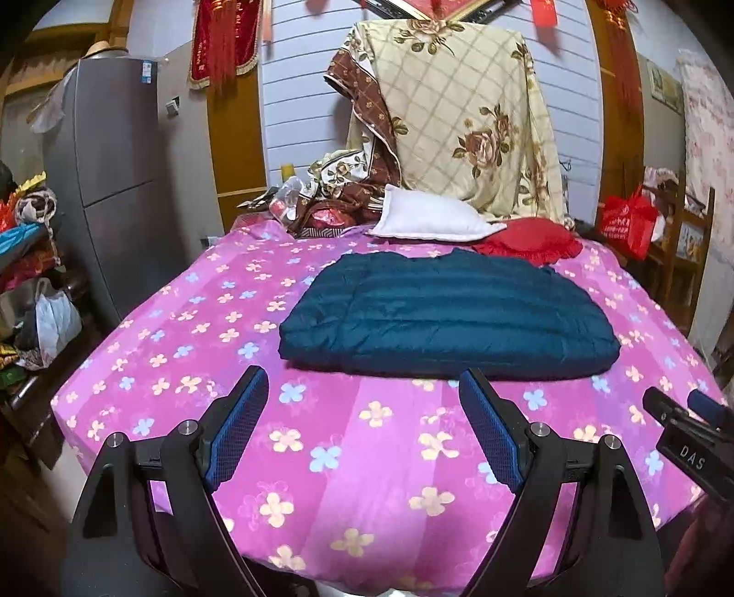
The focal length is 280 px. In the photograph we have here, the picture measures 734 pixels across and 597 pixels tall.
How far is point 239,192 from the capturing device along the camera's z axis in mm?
1349

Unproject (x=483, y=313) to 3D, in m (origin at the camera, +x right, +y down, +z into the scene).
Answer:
(0.182, 0.019, 0.402)

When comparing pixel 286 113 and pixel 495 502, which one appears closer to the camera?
pixel 495 502

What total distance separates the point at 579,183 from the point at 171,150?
2.336 m

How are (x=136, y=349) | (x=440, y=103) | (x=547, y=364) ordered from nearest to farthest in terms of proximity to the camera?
(x=547, y=364), (x=136, y=349), (x=440, y=103)

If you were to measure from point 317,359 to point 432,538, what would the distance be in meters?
0.280

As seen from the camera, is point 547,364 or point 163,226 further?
point 163,226

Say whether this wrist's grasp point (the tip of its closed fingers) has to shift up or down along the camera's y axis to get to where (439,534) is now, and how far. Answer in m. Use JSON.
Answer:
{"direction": "down", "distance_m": 0.193}

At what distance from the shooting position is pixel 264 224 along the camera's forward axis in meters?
1.008

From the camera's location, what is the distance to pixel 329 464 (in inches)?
11.00

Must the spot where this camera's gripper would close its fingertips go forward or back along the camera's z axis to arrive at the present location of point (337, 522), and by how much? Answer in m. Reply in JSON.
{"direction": "forward", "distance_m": 0.087}

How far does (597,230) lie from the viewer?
1.090 m

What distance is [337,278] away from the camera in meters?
0.500

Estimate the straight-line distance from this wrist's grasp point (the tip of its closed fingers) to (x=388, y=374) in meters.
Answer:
0.285

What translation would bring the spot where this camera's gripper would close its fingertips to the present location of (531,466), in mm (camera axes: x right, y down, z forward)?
(46, 11, -73)

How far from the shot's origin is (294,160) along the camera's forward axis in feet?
4.142

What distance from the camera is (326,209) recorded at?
104.7cm

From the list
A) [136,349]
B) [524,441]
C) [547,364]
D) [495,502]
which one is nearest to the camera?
[524,441]

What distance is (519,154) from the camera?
94.2cm

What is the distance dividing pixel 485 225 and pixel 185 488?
930 millimetres

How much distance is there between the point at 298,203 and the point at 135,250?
859 millimetres

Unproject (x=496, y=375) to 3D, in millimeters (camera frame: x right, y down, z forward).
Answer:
(194, 109, 371)

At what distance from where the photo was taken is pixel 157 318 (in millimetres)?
547

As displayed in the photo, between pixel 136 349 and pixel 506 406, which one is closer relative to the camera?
pixel 506 406

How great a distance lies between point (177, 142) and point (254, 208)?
0.880 m

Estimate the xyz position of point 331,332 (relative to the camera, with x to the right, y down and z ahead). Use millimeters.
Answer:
(-45, 44, 391)

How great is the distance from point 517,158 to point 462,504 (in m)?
1.225
